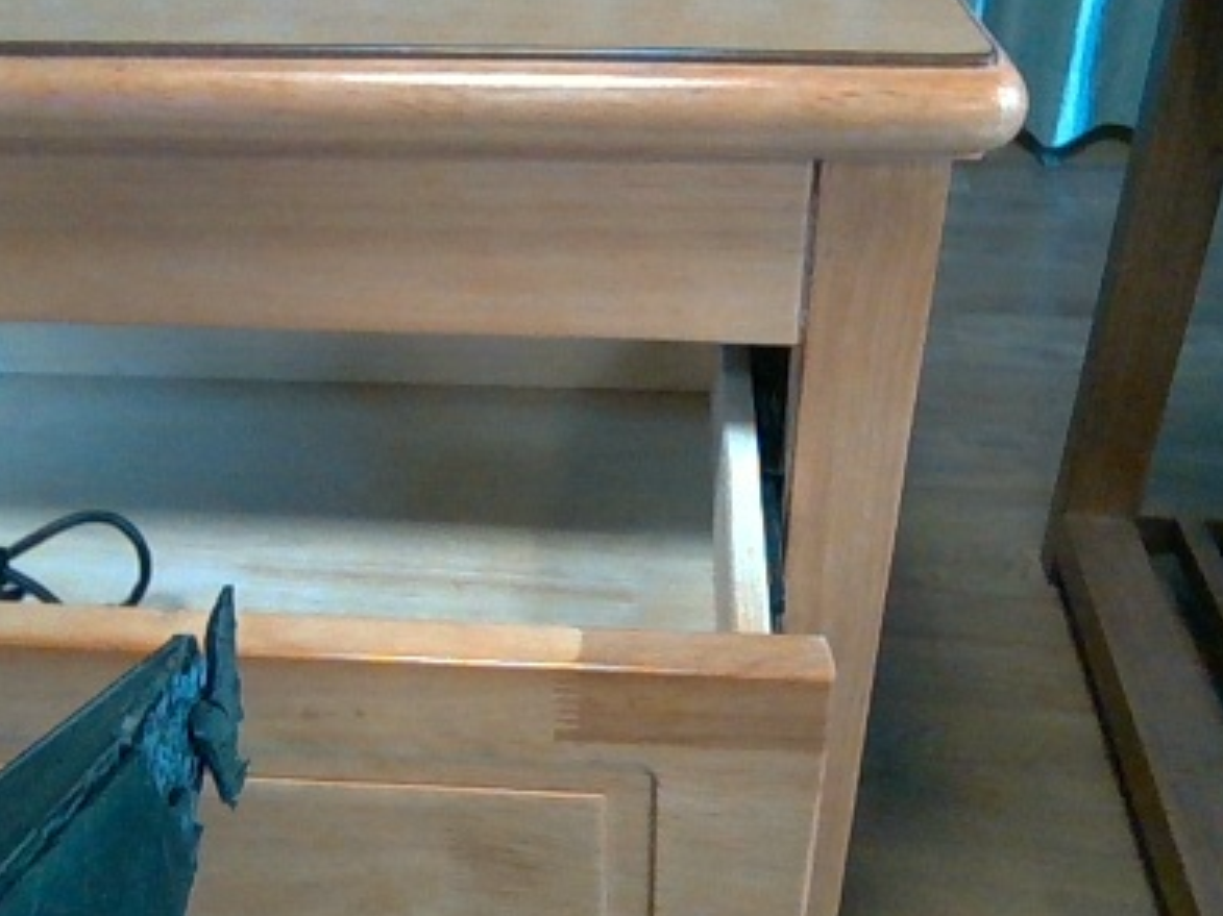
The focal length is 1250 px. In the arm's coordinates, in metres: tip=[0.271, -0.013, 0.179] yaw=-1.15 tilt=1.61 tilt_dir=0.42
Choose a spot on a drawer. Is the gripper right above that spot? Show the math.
Drawer: pixel (536, 698)
Where the gripper would land: below the image
Offset right in the image ≈ -0.026 m
Offset up in the image ≈ 0.133 m
Image right, in the arm's axes = (cos(yaw), sin(yaw)) = (cos(-1.15), sin(-1.15)) = (0.408, -0.913)
Image up, in the arm's axes = (-sin(yaw), cos(yaw)) = (0.913, 0.408)
Move = offset right * image right + offset up * image up = -0.026 * (0.408, -0.913) + 0.133 * (0.913, 0.408) = (0.111, 0.078) m
Goal = tip + move = (0.271, -0.013) + (0.111, 0.078) = (0.382, 0.065) m
Length of the move = sqrt(0.111^2 + 0.078^2) = 0.136 m
Lined up (within 0.02 m)? 0.136 >= 0.02, so no
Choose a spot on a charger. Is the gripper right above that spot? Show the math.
Charger: pixel (4, 554)
Where the gripper would land: below the image
Offset right in the image ≈ -0.227 m
Offset up in the image ≈ 0.282 m
Image right, in the arm's axes = (cos(yaw), sin(yaw)) = (cos(-1.15), sin(-1.15)) = (0.408, -0.913)
Image up, in the arm's axes = (-sin(yaw), cos(yaw)) = (0.913, 0.408)
Move = offset right * image right + offset up * image up = -0.227 * (0.408, -0.913) + 0.282 * (0.913, 0.408) = (0.165, 0.322) m
Goal = tip + move = (0.271, -0.013) + (0.165, 0.322) = (0.436, 0.309) m
Length of the move = sqrt(0.165^2 + 0.322^2) = 0.362 m
Lined up (within 0.02 m)? 0.362 >= 0.02, so no
